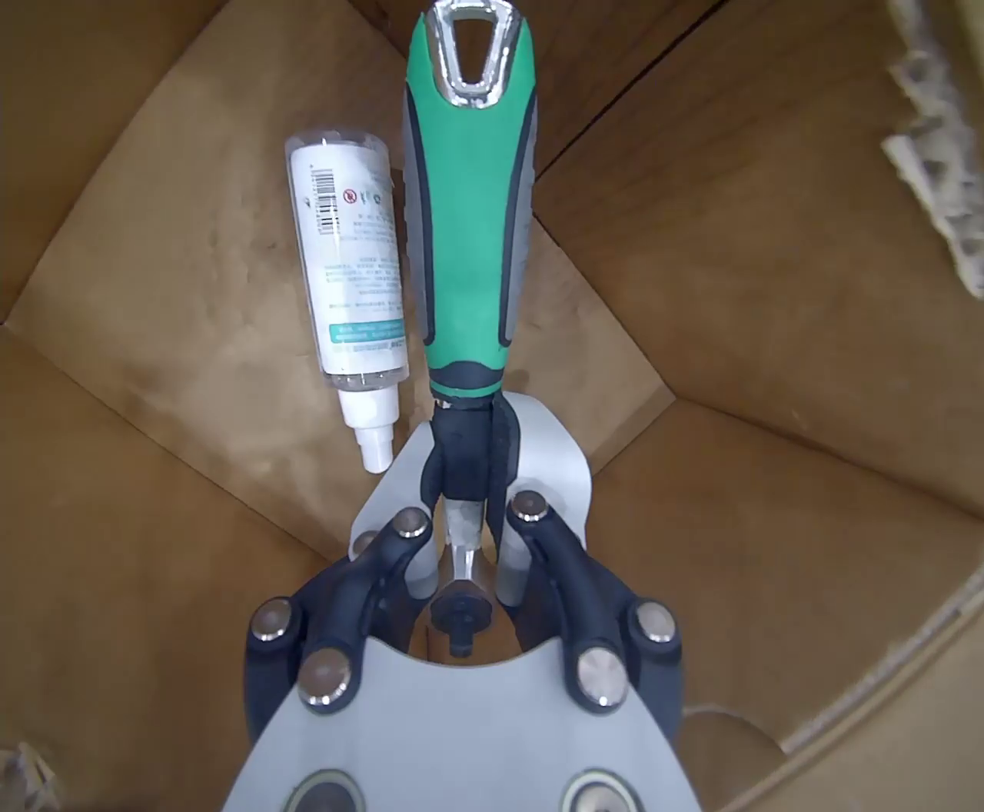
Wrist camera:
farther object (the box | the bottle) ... bottle
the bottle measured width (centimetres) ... 3.9
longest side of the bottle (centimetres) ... 14.9
